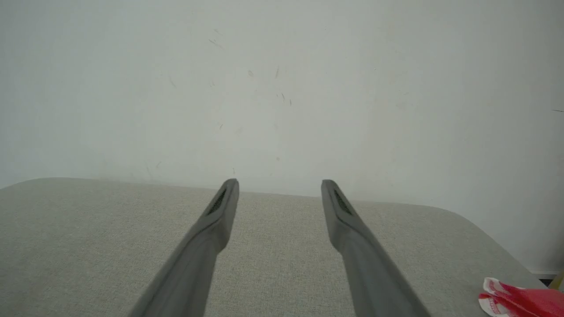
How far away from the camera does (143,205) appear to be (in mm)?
400

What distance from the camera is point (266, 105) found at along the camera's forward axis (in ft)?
1.72

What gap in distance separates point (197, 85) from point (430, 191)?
25.40 inches

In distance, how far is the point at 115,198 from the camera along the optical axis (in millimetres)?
417

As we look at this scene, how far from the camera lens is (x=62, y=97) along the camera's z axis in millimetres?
580

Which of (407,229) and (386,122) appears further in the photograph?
(386,122)

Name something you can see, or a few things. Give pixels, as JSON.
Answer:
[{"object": "bright red garment", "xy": [522, 301]}]

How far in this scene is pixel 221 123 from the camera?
1.817ft

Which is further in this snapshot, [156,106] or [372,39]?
[156,106]

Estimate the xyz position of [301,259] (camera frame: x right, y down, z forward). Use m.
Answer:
(0.028, 0.138, 0.294)

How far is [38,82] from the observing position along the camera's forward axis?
1.877ft

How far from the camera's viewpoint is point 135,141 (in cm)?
60.2

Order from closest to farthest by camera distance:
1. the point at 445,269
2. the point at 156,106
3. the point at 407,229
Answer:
the point at 445,269 → the point at 407,229 → the point at 156,106

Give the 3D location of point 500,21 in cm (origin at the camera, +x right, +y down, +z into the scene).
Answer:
(44.2, -27.3, 40.7)

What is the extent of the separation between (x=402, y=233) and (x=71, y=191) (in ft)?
2.13

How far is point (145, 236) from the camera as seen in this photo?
324mm

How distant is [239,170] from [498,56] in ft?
2.10

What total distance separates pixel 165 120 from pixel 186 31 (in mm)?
225
